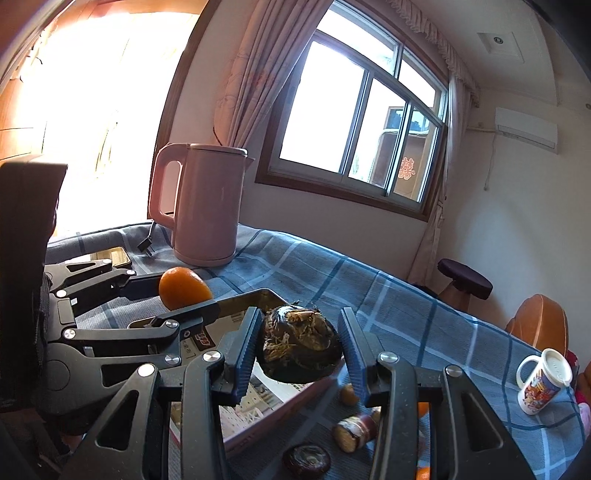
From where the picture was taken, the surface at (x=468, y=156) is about 1791 mm away.
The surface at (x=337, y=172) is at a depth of 1412 mm.
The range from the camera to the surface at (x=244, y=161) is 394 mm.
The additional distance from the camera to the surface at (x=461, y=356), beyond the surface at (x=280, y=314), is 184 mm.
